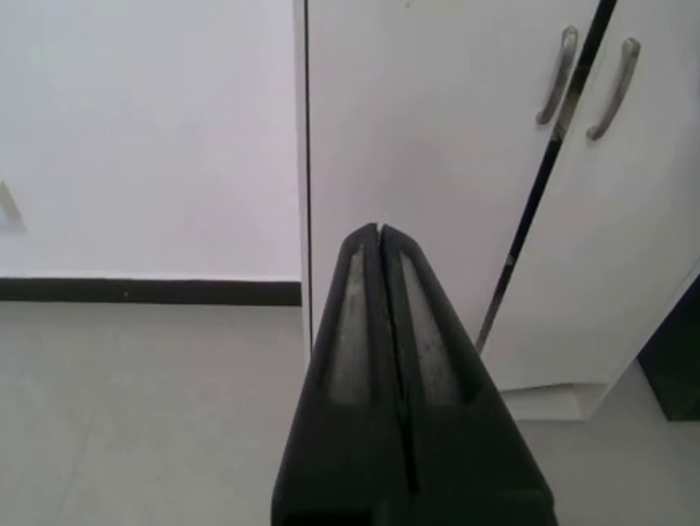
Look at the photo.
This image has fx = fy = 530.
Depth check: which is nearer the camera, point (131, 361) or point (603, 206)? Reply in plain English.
Of point (131, 361) and point (603, 206), the one in front from the camera's view is point (603, 206).

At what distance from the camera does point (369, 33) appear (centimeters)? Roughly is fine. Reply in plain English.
Point (369, 33) is at a depth of 43 cm.

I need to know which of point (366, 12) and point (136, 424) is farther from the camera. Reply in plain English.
Of point (366, 12) and point (136, 424), the one with the larger depth is point (136, 424).

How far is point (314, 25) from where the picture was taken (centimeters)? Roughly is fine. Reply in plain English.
In this image, the depth of point (314, 25) is roughly 42 cm.

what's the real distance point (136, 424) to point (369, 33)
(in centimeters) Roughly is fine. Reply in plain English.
The segment joining point (136, 424) and point (369, 33) has a length of 78 cm.

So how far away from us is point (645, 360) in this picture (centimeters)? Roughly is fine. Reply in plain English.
The camera depth at point (645, 360) is 101 cm.

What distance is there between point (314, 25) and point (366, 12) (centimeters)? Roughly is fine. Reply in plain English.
The vector from point (314, 25) to point (366, 12) has a length of 4 cm.

